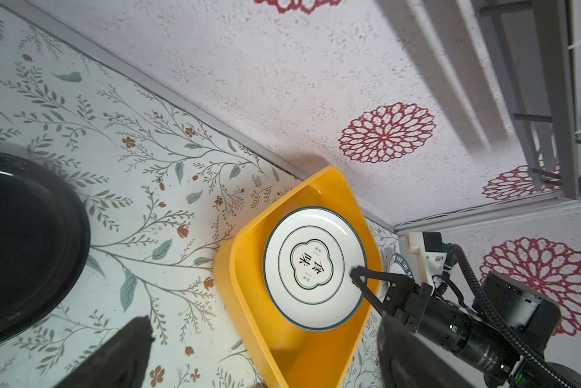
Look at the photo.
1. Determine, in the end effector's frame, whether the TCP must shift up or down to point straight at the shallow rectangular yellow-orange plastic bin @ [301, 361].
In the gripper's frame, the vertical direction toward the shallow rectangular yellow-orange plastic bin @ [301, 361] is down.
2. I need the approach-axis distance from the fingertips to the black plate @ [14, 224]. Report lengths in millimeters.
122 millimeters or so.
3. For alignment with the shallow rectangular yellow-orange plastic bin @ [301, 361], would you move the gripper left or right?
It's right for the shallow rectangular yellow-orange plastic bin @ [301, 361].
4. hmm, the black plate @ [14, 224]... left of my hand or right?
Left, as far as I can tell.
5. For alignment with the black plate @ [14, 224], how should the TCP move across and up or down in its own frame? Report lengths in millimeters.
The sideways and vertical offset from the gripper's axis to the black plate @ [14, 224] is 221 millimeters left and 34 millimeters down.
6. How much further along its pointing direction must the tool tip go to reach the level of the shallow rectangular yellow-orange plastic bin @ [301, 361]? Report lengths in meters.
About 0.165 meters along the axis.
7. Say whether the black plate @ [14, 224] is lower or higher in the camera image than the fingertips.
In the camera image, the black plate @ [14, 224] appears higher than the fingertips.
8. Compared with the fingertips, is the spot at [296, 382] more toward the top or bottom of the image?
The spot at [296, 382] is nearer the bottom of the image than the fingertips.
